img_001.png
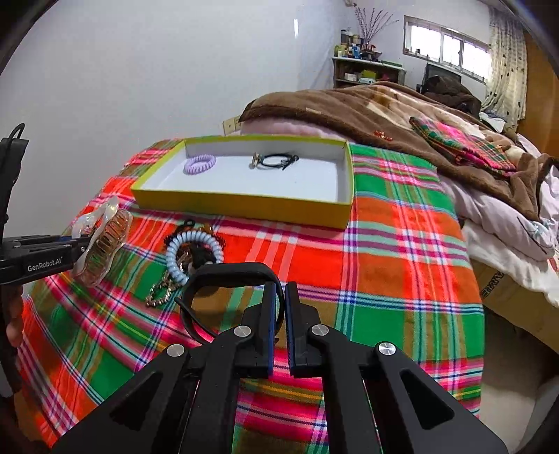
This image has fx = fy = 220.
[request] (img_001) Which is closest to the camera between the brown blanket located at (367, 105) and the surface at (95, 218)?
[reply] The surface at (95, 218)
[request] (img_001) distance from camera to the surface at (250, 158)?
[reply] 12.7 inches
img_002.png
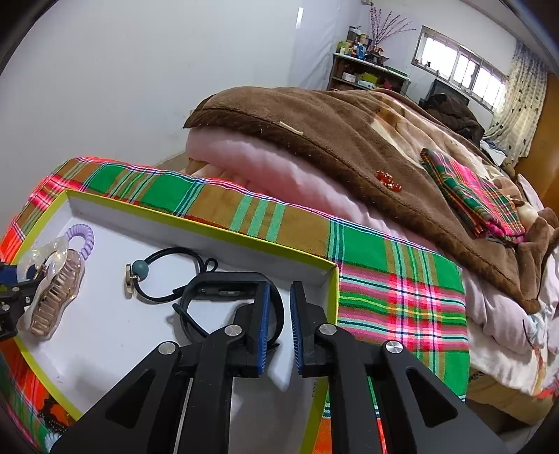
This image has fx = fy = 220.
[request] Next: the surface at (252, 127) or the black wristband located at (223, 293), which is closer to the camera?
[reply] The black wristband located at (223, 293)
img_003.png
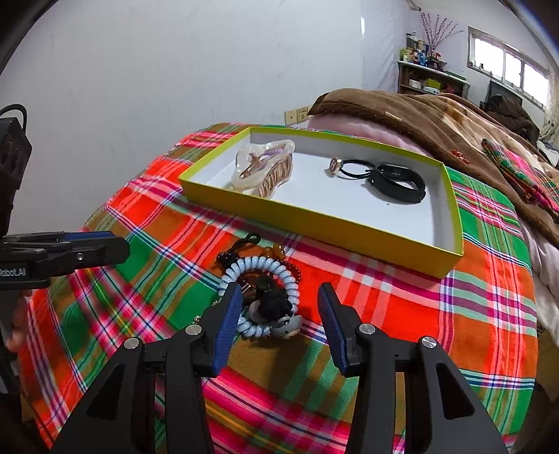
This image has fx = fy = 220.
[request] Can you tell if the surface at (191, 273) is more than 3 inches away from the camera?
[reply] Yes
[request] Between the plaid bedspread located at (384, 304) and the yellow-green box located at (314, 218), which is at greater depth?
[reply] The yellow-green box
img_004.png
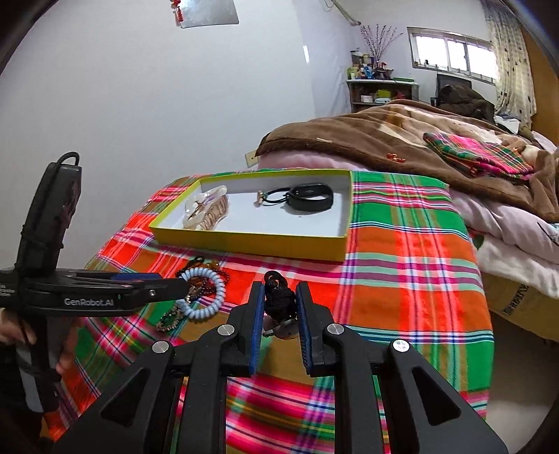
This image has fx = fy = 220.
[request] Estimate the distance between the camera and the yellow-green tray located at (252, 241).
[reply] 8.9 inches
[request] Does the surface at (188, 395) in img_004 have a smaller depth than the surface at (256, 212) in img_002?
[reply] Yes
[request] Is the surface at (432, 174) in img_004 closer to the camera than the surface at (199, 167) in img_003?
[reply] No
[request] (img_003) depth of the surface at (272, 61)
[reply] 32.7 inches
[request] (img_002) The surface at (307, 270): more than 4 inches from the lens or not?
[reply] Yes
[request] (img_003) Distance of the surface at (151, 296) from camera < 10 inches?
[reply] Yes
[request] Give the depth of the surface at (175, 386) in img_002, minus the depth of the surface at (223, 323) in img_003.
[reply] -1.2 inches
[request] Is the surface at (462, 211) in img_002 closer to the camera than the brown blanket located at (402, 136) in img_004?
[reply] Yes
